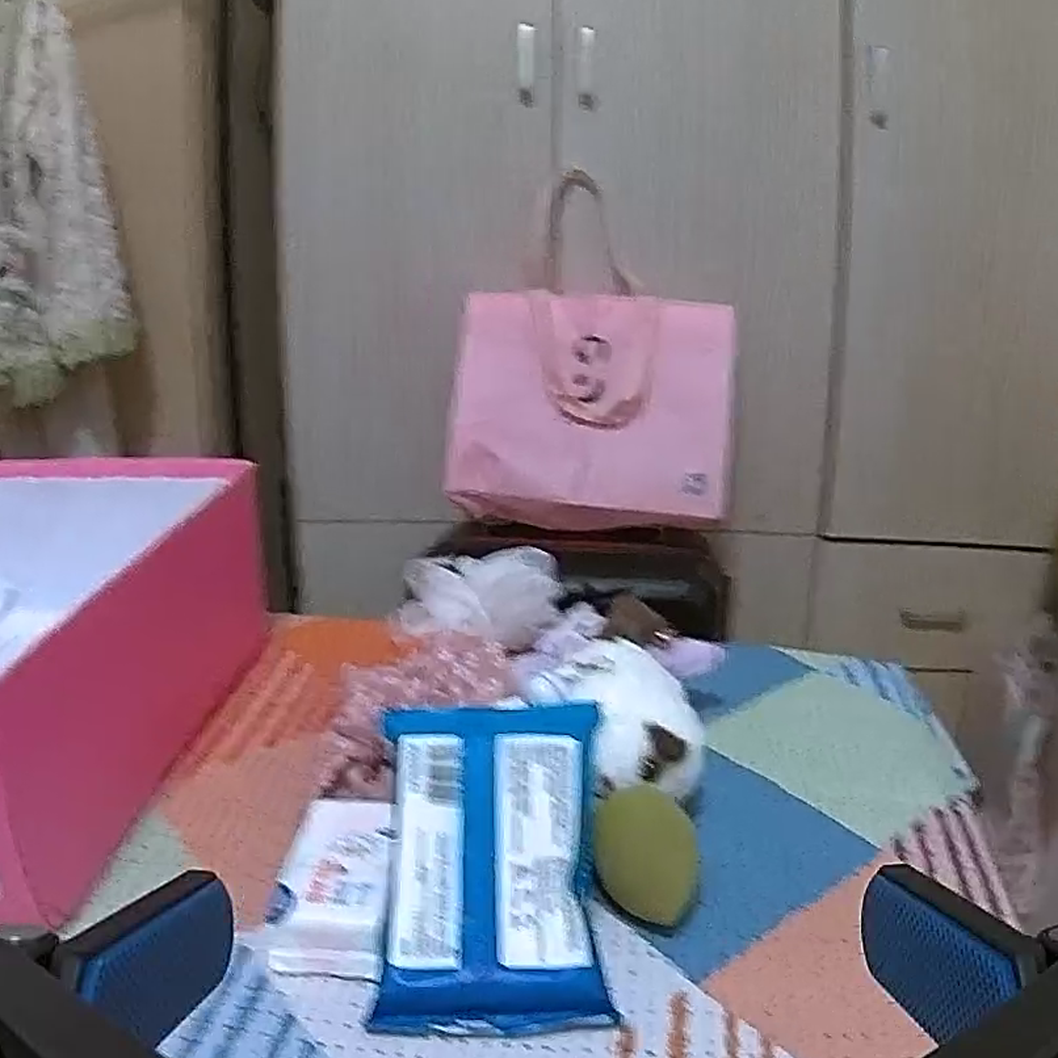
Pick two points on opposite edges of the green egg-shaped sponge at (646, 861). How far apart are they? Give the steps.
Actual size ≈ 5.5 cm
Endpoints: (646, 782), (646, 927)
Apparent size = 927 - 782 = 145 px
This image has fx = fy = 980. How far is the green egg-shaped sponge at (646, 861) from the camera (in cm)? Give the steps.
Depth = focal length * actual size / apparent size = 980 * 5.5 / 145 = 37.2 cm
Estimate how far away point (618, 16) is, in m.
0.98
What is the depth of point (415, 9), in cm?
99.0
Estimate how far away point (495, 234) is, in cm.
110.8
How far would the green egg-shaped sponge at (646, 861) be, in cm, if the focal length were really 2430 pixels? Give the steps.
Depth = focal length * actual size / apparent size = 2430 * 5.5 / 145 = 92.2 cm
